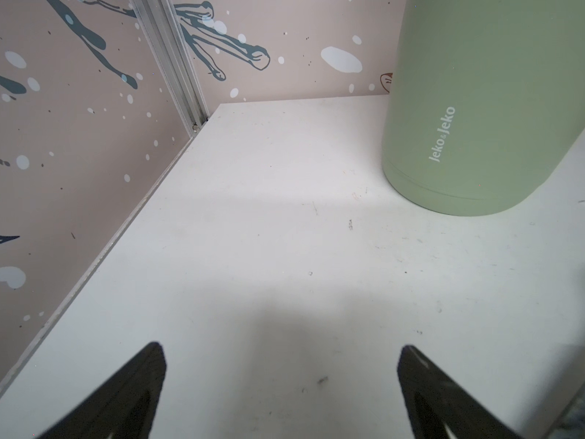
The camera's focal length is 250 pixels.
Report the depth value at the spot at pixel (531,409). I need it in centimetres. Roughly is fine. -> approximately 14 centimetres
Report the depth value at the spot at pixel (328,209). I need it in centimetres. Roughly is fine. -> approximately 25 centimetres
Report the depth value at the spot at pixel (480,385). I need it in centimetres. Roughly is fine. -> approximately 15 centimetres
